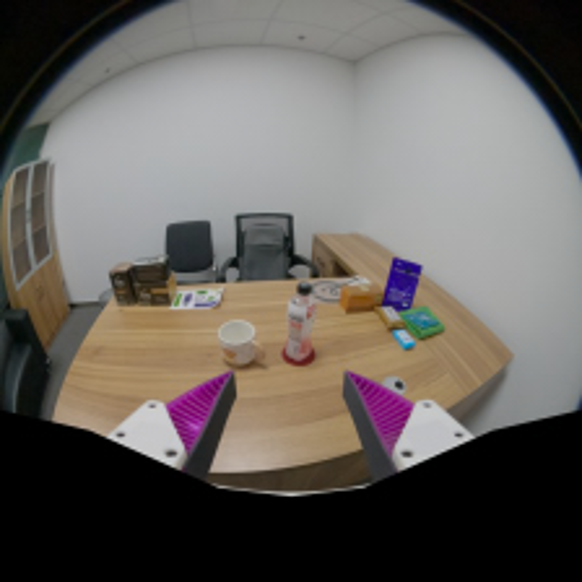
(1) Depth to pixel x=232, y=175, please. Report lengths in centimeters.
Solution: 164.9 centimeters
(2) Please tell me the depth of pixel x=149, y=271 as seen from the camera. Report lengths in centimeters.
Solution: 67.6 centimeters
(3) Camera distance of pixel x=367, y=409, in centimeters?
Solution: 10.1 centimeters
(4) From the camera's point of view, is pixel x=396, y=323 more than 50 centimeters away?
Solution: Yes
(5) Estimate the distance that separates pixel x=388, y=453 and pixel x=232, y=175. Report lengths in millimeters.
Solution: 1946 millimeters
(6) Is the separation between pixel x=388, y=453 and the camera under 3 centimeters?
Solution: No
